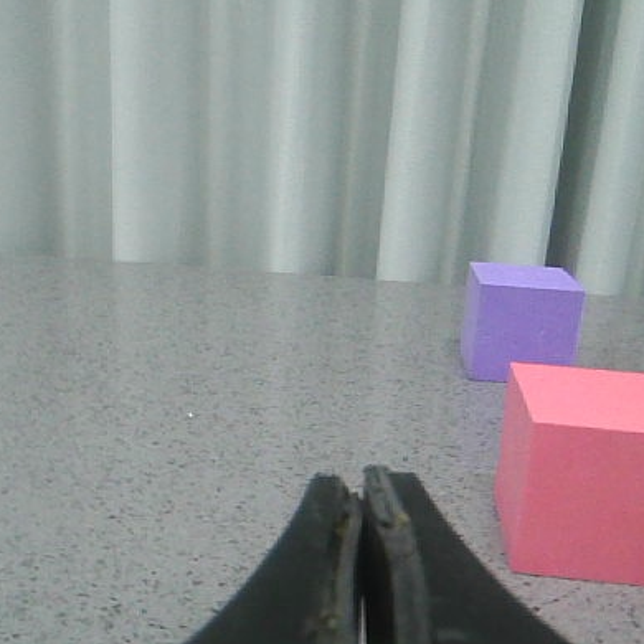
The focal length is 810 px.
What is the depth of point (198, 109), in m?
0.71
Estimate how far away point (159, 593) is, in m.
0.27
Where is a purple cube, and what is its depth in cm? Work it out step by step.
Pixel: (520, 307)
Edge pixels: (464, 320), (579, 327)
Apparent span = √((579 − 464)² + (327 − 320)²) = 115 px
Real span ≈ 6.9 cm
Depth = focal length × real span ÷ apparent span = 810 × 6.9 ÷ 115 = 48.6 cm
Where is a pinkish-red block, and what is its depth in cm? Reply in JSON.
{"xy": [601, 459], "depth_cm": 28.2}
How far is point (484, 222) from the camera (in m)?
0.73
